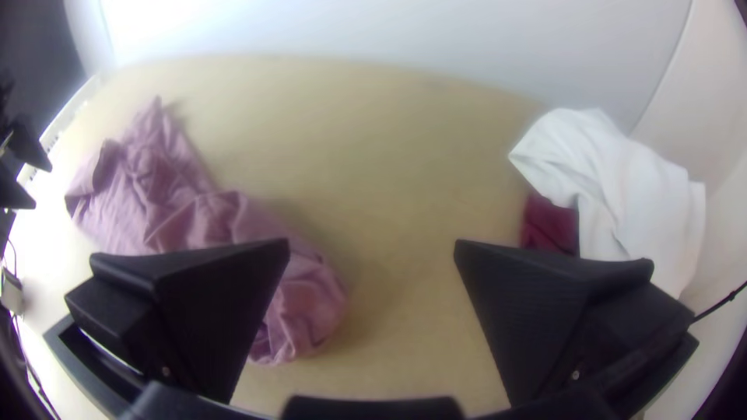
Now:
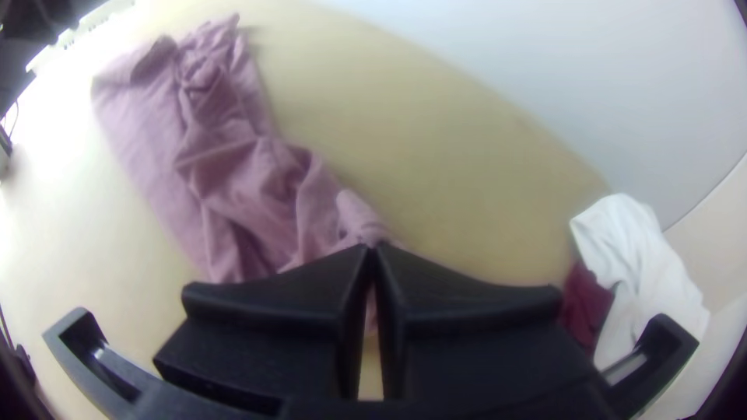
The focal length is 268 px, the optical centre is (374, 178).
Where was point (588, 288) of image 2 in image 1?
[546, 214]
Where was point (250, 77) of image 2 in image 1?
[183, 148]
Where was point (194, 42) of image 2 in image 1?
[131, 136]
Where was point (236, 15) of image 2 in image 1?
[157, 98]
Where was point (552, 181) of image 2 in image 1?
[481, 126]
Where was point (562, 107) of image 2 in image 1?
[478, 53]
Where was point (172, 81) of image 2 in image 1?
[125, 176]
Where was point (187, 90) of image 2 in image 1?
[138, 179]
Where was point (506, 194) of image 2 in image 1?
[430, 157]
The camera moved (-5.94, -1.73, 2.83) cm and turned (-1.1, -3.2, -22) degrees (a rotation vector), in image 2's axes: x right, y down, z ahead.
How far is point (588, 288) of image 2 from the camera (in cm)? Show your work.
Match in image 1: (546, 214)
Lens distortion: too large to triangulate
Estimated depth ≈ 18.5 cm
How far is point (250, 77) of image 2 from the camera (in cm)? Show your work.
Match in image 1: (183, 148)
Lens distortion: too large to triangulate
Estimated depth ≈ 27.1 cm
